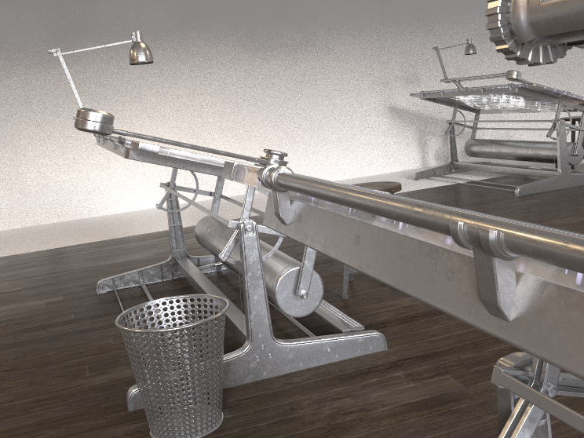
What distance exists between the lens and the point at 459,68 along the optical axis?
8.36 meters

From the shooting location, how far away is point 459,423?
6.83ft

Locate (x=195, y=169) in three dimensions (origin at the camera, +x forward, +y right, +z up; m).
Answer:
(2.44, -0.34, 0.18)

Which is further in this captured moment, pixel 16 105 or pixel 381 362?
pixel 16 105

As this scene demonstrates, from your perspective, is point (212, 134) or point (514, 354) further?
point (212, 134)

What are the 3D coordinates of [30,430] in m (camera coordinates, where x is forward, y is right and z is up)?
(2.35, -0.86, -0.69)

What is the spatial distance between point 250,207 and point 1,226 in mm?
5174

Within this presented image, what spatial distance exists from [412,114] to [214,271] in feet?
15.4

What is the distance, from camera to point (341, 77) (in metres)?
7.88

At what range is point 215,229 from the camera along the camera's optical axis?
12.2ft

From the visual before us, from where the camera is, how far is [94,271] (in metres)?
4.61

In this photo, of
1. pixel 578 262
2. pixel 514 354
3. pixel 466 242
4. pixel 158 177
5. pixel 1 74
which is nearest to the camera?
pixel 578 262

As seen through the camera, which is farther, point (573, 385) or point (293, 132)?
point (293, 132)

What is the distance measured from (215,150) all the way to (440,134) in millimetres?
6357

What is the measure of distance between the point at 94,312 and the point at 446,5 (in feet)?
20.3

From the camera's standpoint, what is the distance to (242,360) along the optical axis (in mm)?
2520

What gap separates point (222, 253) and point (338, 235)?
6.30 feet

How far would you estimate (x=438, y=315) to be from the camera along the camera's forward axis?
3.03 metres

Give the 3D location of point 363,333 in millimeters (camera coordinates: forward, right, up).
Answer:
(2677, 270, -432)

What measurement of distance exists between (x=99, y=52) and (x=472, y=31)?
14.5ft

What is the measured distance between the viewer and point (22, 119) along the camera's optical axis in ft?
22.5

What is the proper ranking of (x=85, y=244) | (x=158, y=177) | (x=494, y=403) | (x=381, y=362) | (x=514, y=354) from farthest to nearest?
1. (x=158, y=177)
2. (x=85, y=244)
3. (x=381, y=362)
4. (x=494, y=403)
5. (x=514, y=354)

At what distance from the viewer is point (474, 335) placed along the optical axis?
275 centimetres
